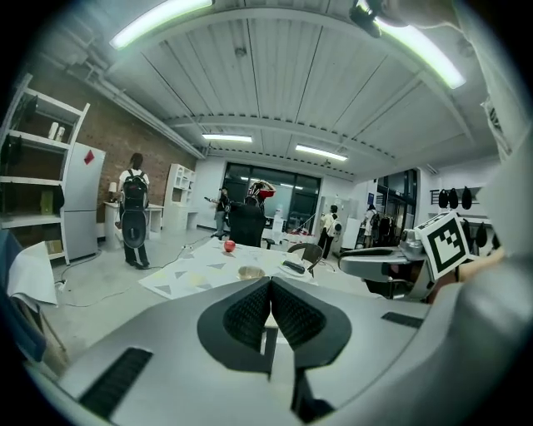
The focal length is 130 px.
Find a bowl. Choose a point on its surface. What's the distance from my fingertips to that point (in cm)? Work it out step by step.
Where the fingertips would meet: at (277, 272), depth ≈ 11.0 cm
Bowl: at (250, 273), depth ≈ 53.6 cm
Ahead = object depth - fingertip depth = 53.6 - 11.0 = 42.6 cm
Right of the fingertips ≈ -9.1 cm
Down from the fingertips ≈ 21.0 cm
Straight-line distance = √(ahead² + right² + down²) = √(42.6² + (-9.1)² + 21.0²) = 48.4 cm
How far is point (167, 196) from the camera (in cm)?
300.8
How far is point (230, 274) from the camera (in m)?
0.540
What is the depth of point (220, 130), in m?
2.793
